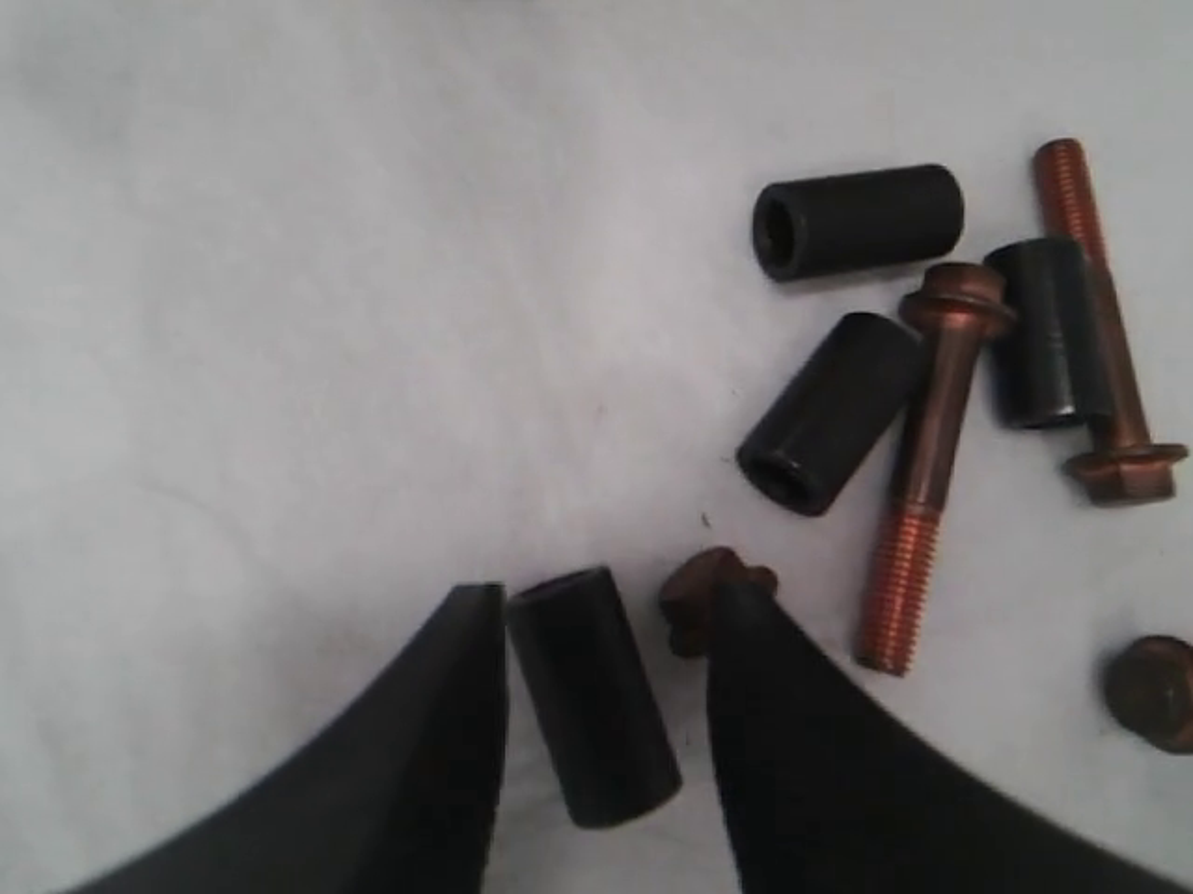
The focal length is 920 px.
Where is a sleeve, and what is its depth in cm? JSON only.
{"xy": [593, 704], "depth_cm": 13.1}
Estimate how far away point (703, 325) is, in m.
0.16
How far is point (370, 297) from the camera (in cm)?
14.7
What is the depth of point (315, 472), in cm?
14.1
